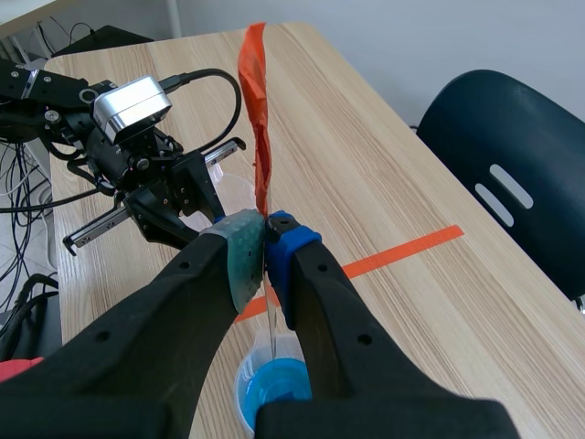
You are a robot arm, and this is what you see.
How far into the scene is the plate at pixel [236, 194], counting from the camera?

55.3 centimetres

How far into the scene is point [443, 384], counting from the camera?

39.9 centimetres

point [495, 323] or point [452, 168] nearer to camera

point [495, 323]

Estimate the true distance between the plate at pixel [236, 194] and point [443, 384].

37.6 centimetres

